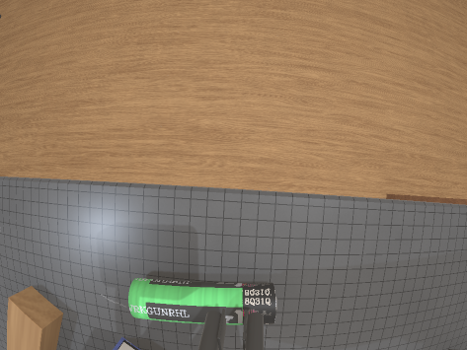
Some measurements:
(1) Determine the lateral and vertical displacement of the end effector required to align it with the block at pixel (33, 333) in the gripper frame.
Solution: Left by 126 mm, down by 28 mm.
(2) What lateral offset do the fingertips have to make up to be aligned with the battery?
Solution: Left by 17 mm.
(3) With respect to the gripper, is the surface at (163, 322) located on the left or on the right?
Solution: Left.
